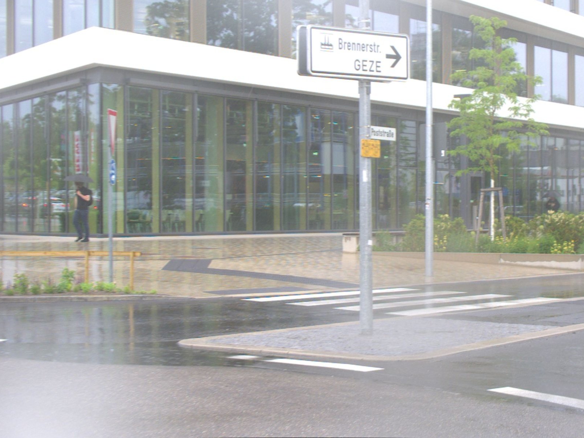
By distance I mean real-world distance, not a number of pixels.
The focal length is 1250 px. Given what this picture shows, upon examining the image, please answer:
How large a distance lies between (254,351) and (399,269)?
13625 mm

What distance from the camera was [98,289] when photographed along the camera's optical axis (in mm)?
19486

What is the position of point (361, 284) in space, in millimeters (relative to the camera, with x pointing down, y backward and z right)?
(1203, -22998, 1270)

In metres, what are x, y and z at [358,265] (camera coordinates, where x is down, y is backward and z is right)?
(0.99, -27.08, 1.44)

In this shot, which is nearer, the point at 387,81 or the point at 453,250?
the point at 387,81

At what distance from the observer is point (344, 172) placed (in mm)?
47494

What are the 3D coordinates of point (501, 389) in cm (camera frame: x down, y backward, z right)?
(141, -1042, 175)

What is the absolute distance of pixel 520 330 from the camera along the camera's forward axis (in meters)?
15.2

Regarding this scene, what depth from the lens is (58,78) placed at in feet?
133

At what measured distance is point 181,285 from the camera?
21.7 meters

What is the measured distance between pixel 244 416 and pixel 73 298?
10.5 m

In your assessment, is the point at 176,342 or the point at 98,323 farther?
the point at 98,323

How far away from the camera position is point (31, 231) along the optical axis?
4381 cm

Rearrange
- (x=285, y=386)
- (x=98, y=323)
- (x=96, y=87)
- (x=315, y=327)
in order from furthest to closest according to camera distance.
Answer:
(x=96, y=87) > (x=98, y=323) > (x=315, y=327) > (x=285, y=386)

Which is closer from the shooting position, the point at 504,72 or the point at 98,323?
the point at 98,323

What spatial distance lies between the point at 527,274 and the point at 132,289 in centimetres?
1211

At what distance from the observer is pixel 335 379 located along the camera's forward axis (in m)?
11.0

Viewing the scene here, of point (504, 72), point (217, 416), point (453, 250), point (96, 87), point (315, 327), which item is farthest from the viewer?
point (96, 87)

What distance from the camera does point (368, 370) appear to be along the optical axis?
1164cm

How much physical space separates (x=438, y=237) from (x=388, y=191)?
18.8 meters

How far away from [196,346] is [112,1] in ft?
83.6

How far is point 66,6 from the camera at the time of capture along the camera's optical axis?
133ft

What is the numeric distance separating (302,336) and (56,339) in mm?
7428
